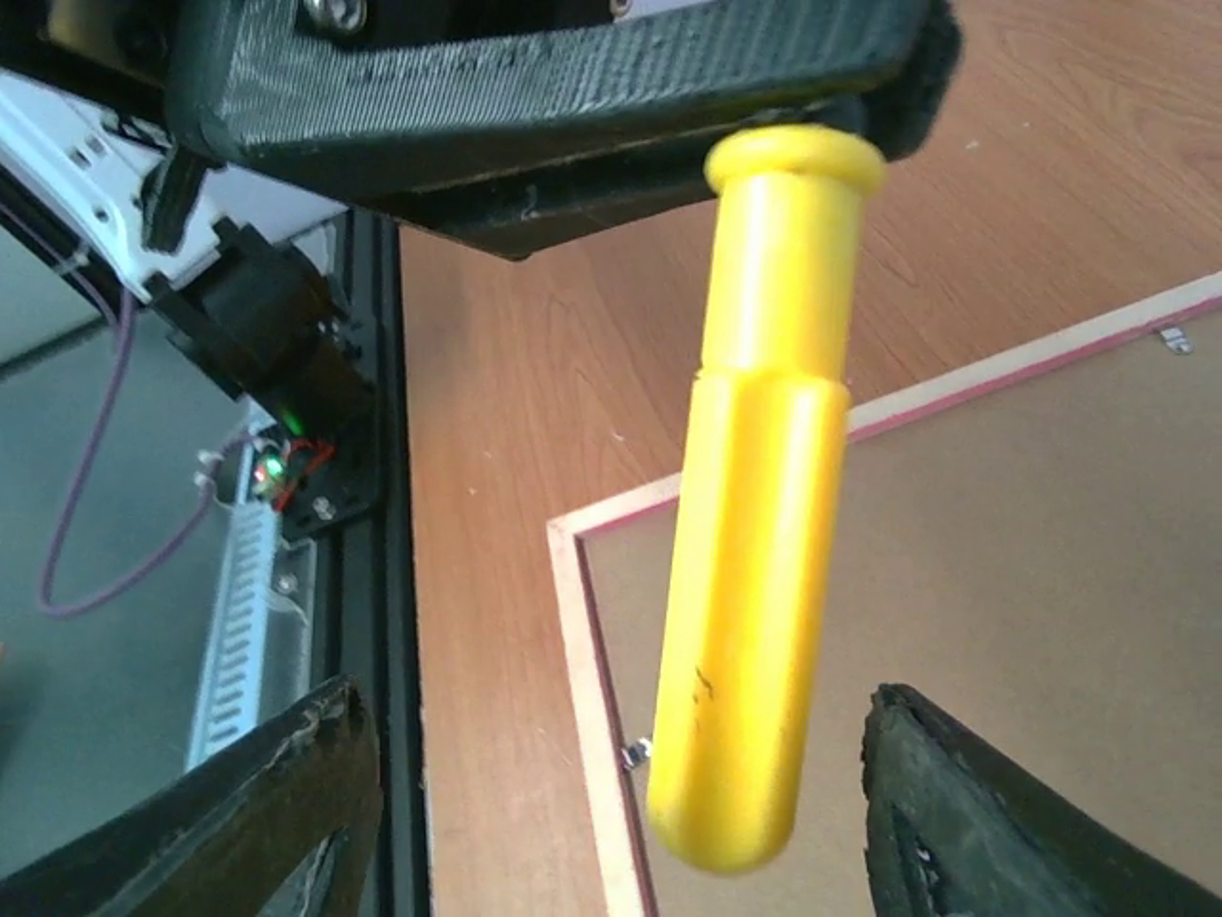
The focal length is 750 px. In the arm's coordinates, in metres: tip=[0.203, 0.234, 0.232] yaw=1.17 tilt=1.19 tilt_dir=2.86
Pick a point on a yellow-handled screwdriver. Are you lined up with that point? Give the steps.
Yellow-handled screwdriver: pixel (755, 516)
Where the gripper would land, going straight down: below the picture
Error right in the picture ≈ 0.022 m
Error up in the picture ≈ 0.010 m
Picture right, in the arm's axes = (cos(yaw), sin(yaw)) = (cos(1.17), sin(1.17)) = (0.390, 0.921)
Picture up, in the arm's axes = (-sin(yaw), cos(yaw)) = (-0.921, 0.390)
Move = error right × picture right + error up × picture up = 0.022 × (0.390, 0.921) + 0.010 × (-0.921, 0.390) = (-0.001, 0.024) m
Target = tip + move = (0.203, 0.234) + (-0.001, 0.024) = (0.202, 0.258) m
Length of the move = √((-0.001)² + 0.024²) = 0.024 m
Lined up (within 0.02 m)? 0.024 ≥ 0.02, so no
